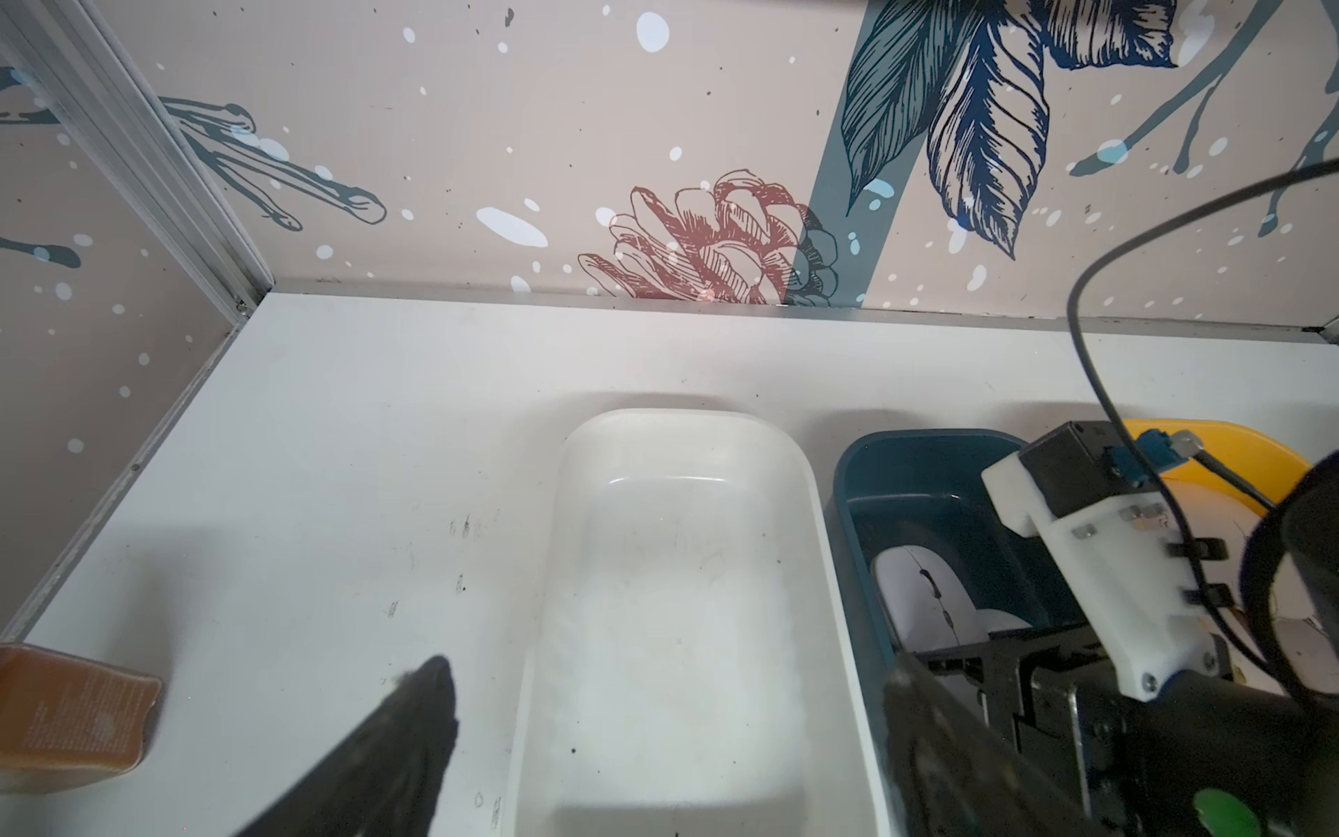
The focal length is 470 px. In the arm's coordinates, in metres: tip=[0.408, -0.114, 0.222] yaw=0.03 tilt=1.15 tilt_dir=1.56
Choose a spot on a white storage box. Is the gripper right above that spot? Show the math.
White storage box: pixel (812, 525)
Spot straight below the gripper: (632, 764)
Offset right in the picture ~ 0.099 m
Offset up in the picture ~ 0.103 m
Picture right, in the arm's axes = (cos(yaw), sin(yaw)) = (cos(0.03), sin(0.03)) = (1.000, 0.030)
Picture up, in the arm's axes = (-sin(yaw), cos(yaw)) = (-0.030, 1.000)
Move = offset right * picture right + offset up * picture up = 0.099 * (1.000, 0.030) + 0.103 * (-0.030, 1.000) = (0.096, 0.106) m
Goal = tip + move = (0.408, -0.114) + (0.096, 0.106) = (0.504, -0.008) m
Distance to move = sqrt(0.096**2 + 0.106**2) = 0.143 m
Lined up (within 0.02 m)? 0.143 >= 0.02, so no
